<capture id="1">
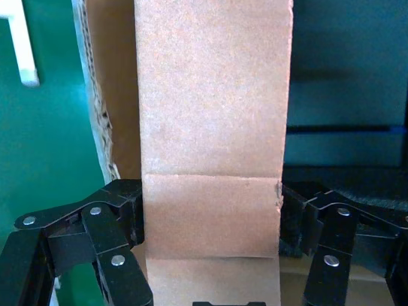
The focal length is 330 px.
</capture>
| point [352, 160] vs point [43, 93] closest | Point [352, 160] |
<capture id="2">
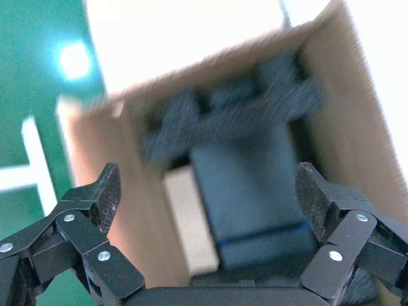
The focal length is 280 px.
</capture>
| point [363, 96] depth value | 25.3 cm |
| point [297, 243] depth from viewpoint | 44.9 cm |
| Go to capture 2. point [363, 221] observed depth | 10.6 cm |
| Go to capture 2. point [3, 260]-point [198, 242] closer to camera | Point [3, 260] |
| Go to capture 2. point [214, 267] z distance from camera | 46.6 cm |
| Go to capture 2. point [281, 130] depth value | 43.1 cm |
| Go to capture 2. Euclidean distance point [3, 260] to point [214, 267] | 42.3 cm |
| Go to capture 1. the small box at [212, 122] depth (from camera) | 12.1 cm |
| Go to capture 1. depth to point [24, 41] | 111.6 cm |
